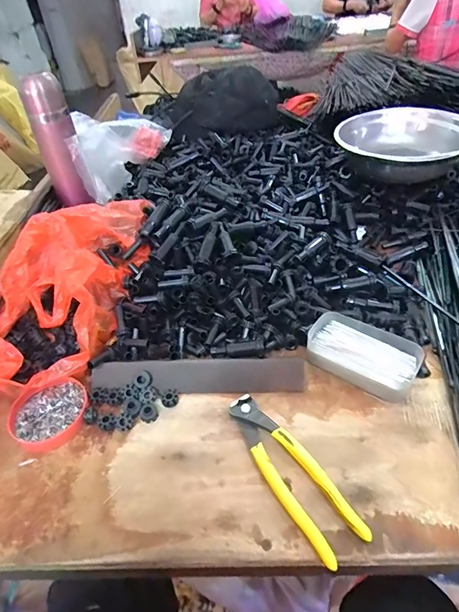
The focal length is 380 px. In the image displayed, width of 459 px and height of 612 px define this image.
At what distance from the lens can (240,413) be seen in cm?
39.7

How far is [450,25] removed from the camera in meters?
1.52

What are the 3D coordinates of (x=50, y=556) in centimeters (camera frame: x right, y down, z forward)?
(-15.1, 21.1, 32.1)

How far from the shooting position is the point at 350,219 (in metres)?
0.62

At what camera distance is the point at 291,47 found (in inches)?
76.95

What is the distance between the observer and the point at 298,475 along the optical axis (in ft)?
1.18

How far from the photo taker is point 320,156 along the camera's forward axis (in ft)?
2.37

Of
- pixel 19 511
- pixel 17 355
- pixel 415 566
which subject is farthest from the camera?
pixel 17 355

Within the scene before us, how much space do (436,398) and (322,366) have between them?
0.12m

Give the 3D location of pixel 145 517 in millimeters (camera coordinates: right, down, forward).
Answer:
(-75, 190, 343)

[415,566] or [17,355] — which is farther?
[17,355]

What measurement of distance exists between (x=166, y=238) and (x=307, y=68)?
213.0 centimetres

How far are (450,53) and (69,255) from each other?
187.2 cm

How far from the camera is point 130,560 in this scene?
1.046 feet

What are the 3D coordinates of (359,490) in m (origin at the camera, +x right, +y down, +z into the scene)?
(0.117, 0.167, 0.344)

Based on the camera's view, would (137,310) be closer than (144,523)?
No

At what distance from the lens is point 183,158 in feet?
2.31

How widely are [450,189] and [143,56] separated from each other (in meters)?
2.06

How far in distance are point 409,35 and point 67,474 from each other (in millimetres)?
2058

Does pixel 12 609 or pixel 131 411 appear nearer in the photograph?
pixel 131 411

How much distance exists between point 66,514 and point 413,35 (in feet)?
6.82

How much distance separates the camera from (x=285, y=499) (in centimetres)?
33.9

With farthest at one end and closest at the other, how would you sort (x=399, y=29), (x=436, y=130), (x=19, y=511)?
(x=399, y=29)
(x=436, y=130)
(x=19, y=511)
